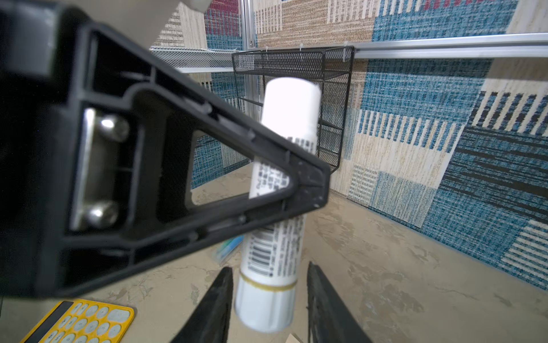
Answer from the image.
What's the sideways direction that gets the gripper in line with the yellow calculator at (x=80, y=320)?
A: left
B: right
A
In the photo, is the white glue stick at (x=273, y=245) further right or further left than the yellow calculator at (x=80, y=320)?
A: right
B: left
A
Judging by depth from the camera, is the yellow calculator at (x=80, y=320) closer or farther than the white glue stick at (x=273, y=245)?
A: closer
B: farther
B
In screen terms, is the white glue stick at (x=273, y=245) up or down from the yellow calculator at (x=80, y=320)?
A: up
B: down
A
